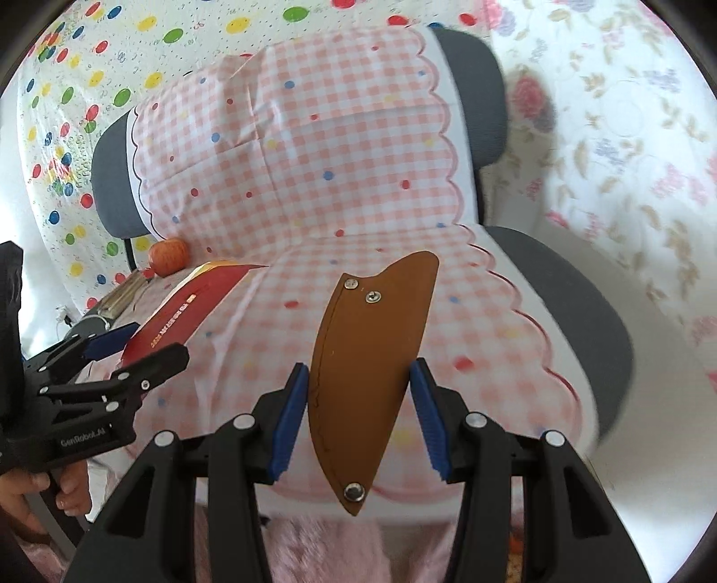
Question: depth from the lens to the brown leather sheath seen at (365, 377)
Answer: Around 4.7 inches

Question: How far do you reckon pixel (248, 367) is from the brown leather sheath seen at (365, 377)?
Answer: Around 5.4 inches

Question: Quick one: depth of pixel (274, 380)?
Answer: Around 8.1 inches

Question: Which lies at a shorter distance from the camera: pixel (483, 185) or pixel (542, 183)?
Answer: Pixel (483, 185)

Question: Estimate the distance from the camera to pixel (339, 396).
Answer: Around 4.5 inches

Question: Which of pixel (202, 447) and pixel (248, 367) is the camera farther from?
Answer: Pixel (248, 367)

